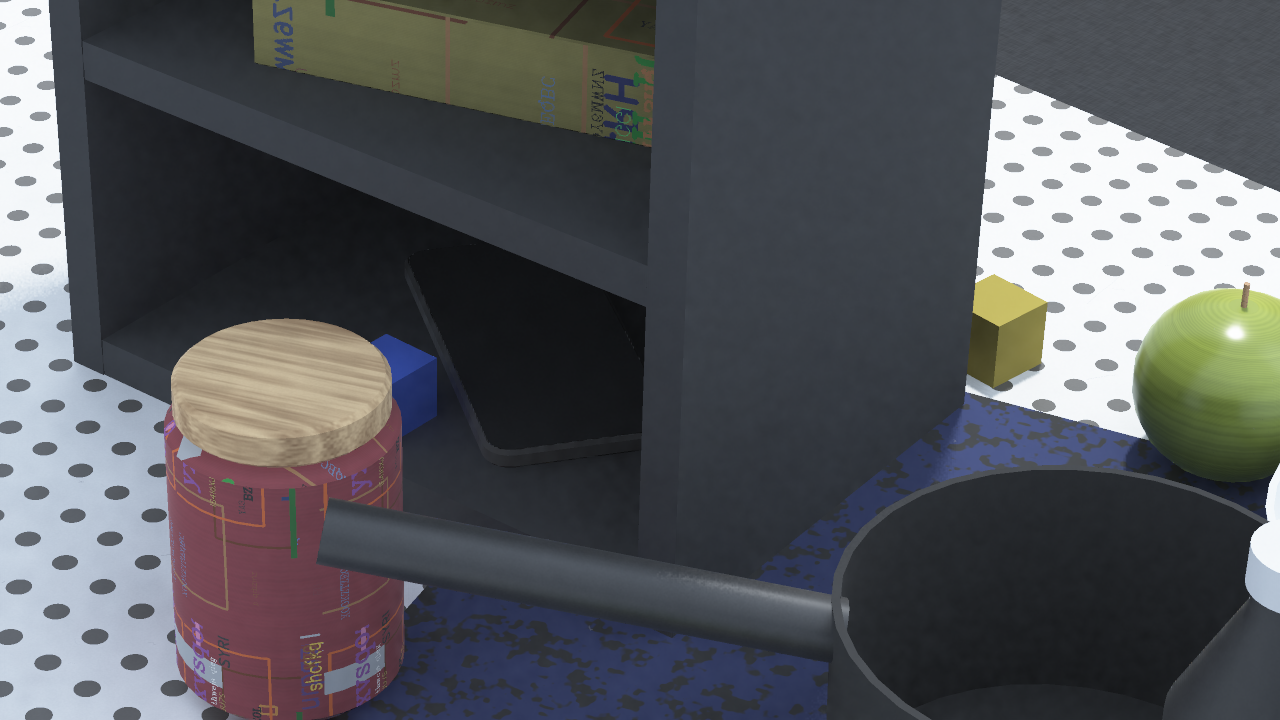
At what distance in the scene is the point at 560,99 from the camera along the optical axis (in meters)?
1.243

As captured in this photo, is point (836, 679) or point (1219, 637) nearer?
point (1219, 637)

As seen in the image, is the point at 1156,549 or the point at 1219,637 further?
the point at 1156,549

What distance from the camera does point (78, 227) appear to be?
134.9 centimetres

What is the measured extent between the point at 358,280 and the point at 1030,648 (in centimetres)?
35.8

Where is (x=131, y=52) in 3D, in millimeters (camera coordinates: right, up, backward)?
(-194, 117, -1293)

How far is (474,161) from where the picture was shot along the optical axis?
4.027 ft

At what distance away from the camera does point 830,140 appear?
1.209 m

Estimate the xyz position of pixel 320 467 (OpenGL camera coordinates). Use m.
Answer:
(-0.107, -0.036, -1.134)

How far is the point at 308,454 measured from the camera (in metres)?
1.129

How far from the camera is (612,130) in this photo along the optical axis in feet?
4.074

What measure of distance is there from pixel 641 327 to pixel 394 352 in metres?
0.121

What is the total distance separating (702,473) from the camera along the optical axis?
1.216 m

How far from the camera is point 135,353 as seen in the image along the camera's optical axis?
1364mm

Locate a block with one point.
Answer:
(1004, 331)

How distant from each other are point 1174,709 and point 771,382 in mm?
294

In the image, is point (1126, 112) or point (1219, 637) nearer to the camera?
point (1219, 637)

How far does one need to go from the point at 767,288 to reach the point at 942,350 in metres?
0.158
